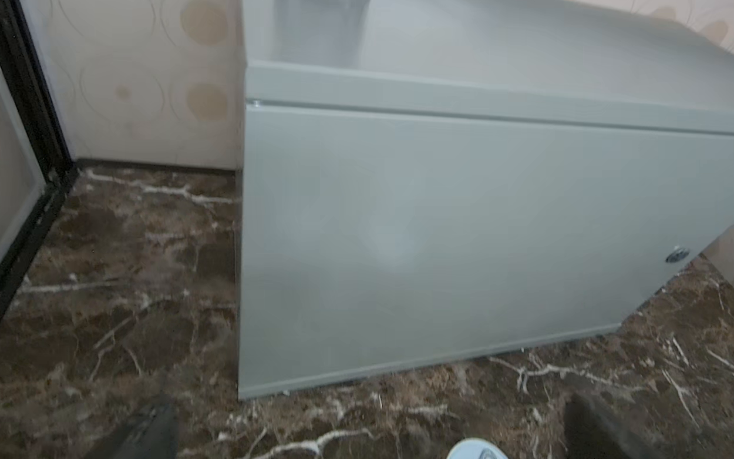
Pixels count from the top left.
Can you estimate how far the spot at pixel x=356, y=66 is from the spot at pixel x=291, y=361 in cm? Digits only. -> 28.8
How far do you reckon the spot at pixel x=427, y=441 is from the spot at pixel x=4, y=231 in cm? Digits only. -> 57.6
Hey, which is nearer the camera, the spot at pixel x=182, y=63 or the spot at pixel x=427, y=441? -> spot at pixel x=427, y=441
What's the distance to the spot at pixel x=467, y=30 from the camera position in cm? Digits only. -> 26.7
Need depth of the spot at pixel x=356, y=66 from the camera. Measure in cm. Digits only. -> 19.3
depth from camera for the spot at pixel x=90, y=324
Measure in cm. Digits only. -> 43.7
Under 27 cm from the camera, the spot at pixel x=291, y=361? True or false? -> false
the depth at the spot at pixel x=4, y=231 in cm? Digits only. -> 51.5
